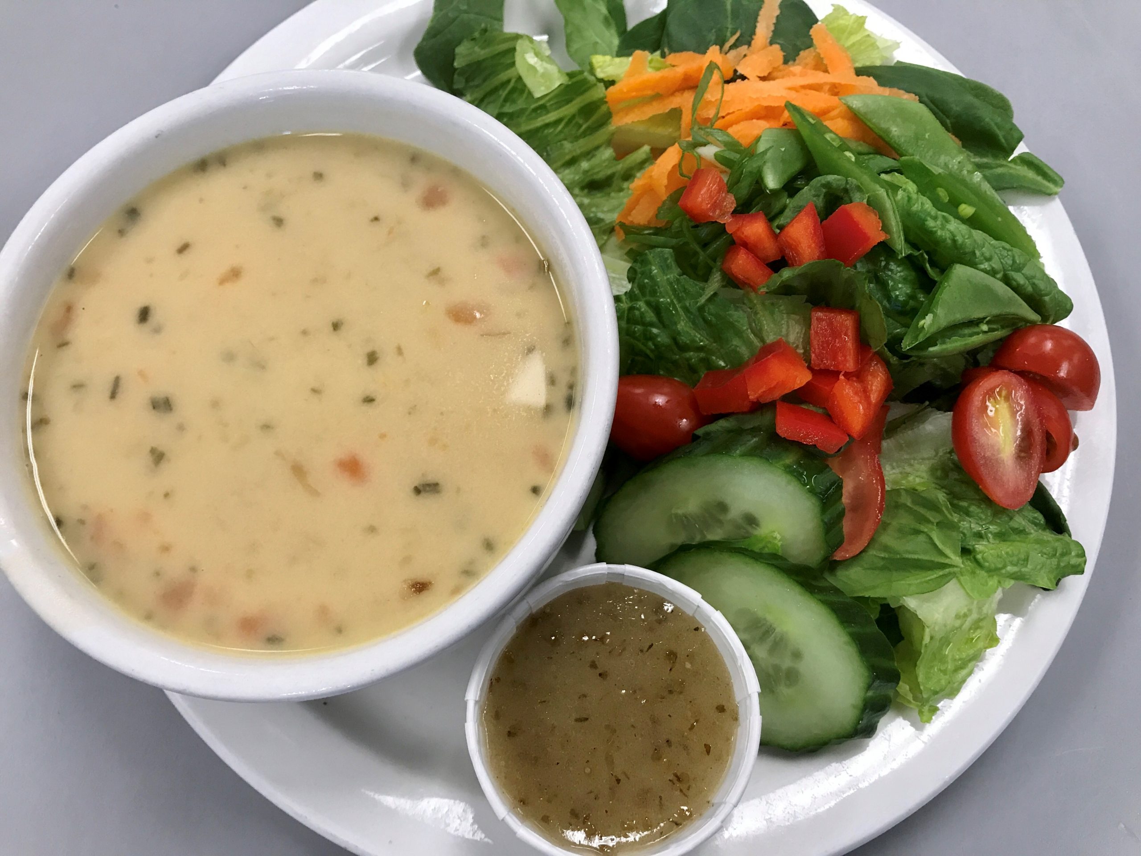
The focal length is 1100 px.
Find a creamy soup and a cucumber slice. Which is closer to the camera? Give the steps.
Creamy soup: pixel (301, 395), depth: about 21.0 cm
Cucumber slice: pixel (727, 499), depth: about 25.1 cm
Comparison: 21.0 < 25.1
Closer to the camera: creamy soup
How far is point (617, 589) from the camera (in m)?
0.245
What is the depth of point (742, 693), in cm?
23.6
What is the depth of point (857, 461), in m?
0.263
